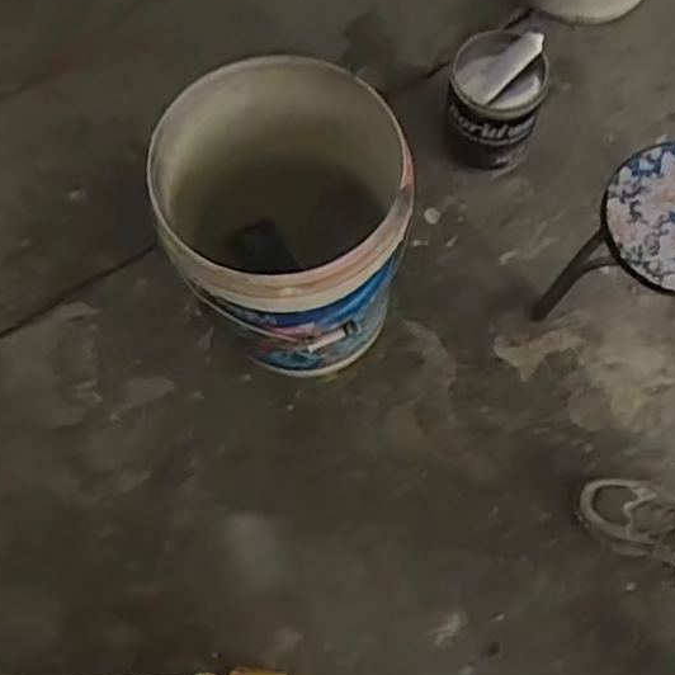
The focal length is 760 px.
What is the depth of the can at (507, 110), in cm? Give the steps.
Edges: (496, 30), (496, 171)
Actual size: about 23.5 cm
Size in pixels = 171 - 30 = 141 px
Distance = focal length * actual size / size in pixels = 760 * 23.5 / 141 = 126.7 cm
